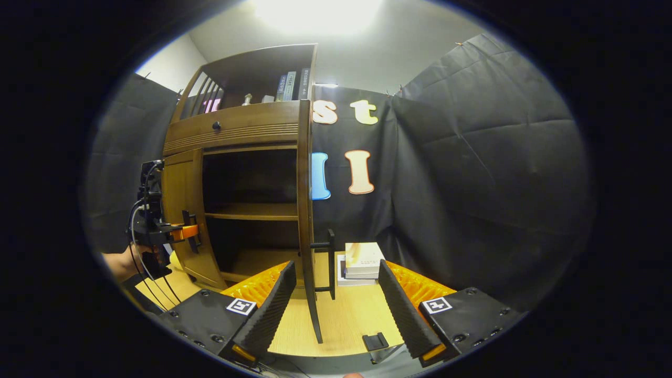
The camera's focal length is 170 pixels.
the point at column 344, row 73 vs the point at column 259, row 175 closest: the point at column 259, row 175
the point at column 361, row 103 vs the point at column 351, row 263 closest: the point at column 351, row 263
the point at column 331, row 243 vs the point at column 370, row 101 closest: the point at column 331, row 243
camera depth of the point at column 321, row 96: 1.142 metres
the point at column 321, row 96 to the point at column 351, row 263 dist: 1.323 metres
